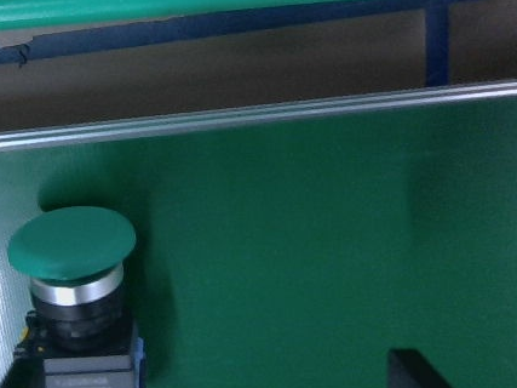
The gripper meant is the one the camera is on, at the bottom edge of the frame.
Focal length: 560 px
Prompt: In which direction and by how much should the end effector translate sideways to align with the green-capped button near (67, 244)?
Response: About 4.5 cm to the left, I think.

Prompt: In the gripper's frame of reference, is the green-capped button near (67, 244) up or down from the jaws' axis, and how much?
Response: Move the gripper 3.2 cm up.

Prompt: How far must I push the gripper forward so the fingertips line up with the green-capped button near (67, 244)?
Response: Looks like 1.9 cm.

